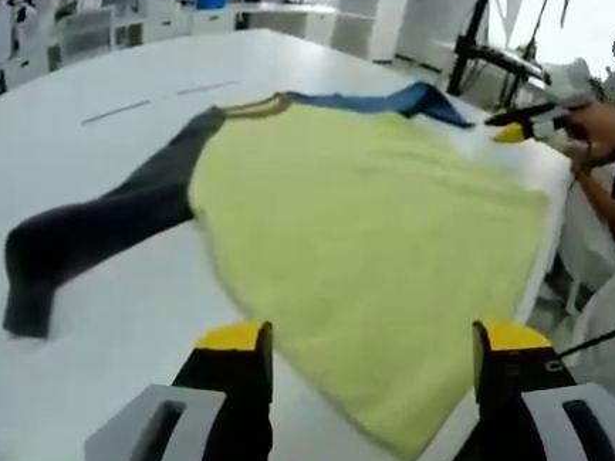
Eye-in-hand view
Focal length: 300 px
Operator: How far does the camera sit from pixel (x=208, y=73)?
Robot: about 21.1 inches
Operator: Depth to pixel (x=486, y=207), please.
Robot: about 11.2 inches
Operator: is pixel (x=547, y=237) more distant from the lens than pixel (x=236, y=342)
(yes/no)
Robot: yes
Operator: depth from camera for pixel (x=456, y=196)
Robot: about 11.6 inches
Operator: Is pixel (x=563, y=305) more remote from the camera than pixel (x=331, y=186)? (yes/no)
Robot: yes
Operator: Judging from the image, how far is pixel (x=486, y=207) from pixel (x=208, y=73)?
Robot: about 22.0 inches
